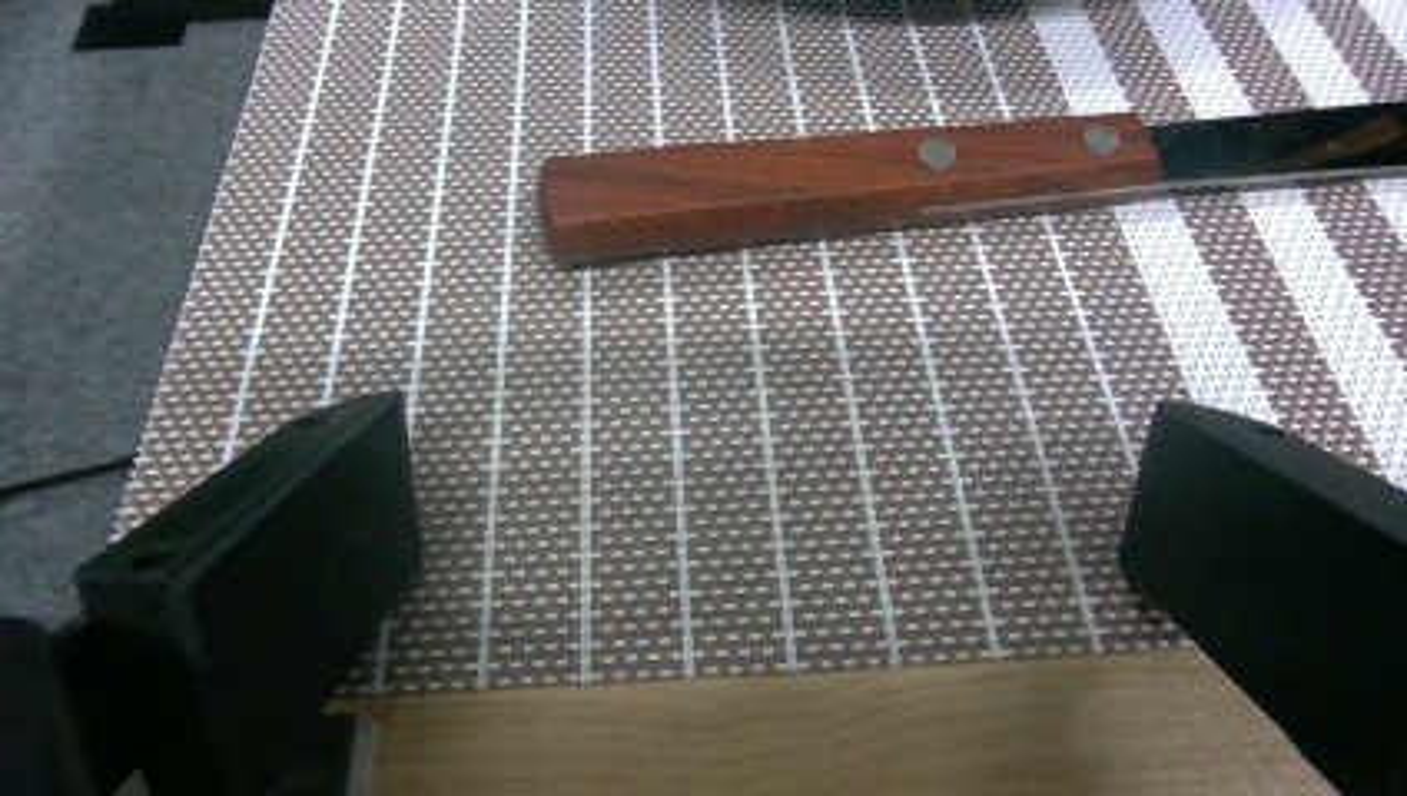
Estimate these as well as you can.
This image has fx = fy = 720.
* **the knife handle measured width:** 1.5 cm
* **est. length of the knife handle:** 9.7 cm
